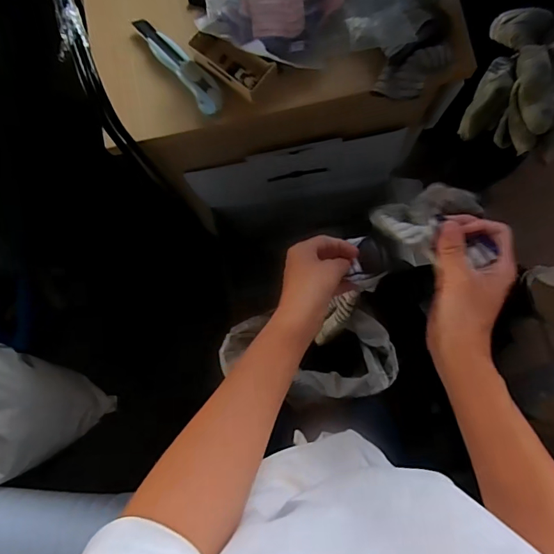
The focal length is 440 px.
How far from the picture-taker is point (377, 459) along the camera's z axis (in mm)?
377

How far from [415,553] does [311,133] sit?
0.58 m

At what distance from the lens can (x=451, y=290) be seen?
33.8 centimetres

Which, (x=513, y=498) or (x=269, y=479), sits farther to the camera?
(x=269, y=479)

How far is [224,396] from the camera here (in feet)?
1.09

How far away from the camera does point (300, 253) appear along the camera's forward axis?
0.42 metres

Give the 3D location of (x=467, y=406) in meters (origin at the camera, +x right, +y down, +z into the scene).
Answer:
(0.142, 0.097, 0.329)

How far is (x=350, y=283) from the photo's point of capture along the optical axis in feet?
1.43

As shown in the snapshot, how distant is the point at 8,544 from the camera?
1.07m

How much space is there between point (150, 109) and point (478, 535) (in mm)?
563

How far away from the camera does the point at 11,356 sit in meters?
1.18

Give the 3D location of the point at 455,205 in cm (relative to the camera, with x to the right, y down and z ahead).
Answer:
(15.4, -6.2, 38.0)

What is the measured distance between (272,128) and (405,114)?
0.664 ft

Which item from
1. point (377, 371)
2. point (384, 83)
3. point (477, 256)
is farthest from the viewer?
point (377, 371)

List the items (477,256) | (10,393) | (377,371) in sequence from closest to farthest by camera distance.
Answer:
(477,256) < (377,371) < (10,393)

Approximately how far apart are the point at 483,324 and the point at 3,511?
4.115ft

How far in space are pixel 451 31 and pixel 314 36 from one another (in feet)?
0.58

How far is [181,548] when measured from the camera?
27.4cm

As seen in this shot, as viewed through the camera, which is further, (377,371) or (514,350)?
(514,350)

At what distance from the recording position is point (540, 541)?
11.03 inches

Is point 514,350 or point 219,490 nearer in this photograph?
point 219,490

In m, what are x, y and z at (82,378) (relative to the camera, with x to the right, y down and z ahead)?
(-0.569, 0.297, 1.290)

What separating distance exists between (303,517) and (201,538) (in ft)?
0.22
